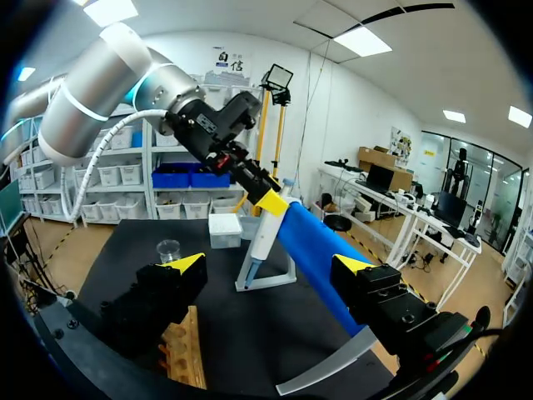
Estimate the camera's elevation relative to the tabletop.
374 millimetres

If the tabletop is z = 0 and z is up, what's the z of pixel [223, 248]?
0 millimetres

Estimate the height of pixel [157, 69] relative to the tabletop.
466 millimetres

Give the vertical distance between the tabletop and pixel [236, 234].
49 millimetres

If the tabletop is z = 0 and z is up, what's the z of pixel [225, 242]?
19 millimetres

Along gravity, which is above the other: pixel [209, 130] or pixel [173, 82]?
Pixel [173, 82]

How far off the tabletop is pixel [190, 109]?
399 millimetres

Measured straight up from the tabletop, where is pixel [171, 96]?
417 millimetres

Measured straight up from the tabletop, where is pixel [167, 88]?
431 millimetres

